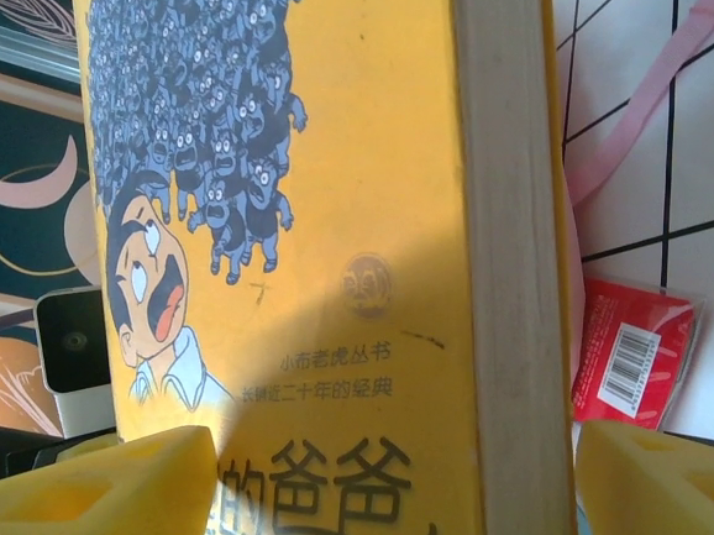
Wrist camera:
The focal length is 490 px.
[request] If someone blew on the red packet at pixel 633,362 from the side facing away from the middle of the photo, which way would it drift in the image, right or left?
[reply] left
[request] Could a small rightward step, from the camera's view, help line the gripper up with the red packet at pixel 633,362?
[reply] yes
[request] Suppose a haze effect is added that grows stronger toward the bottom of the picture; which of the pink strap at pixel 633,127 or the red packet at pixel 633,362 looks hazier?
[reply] the red packet
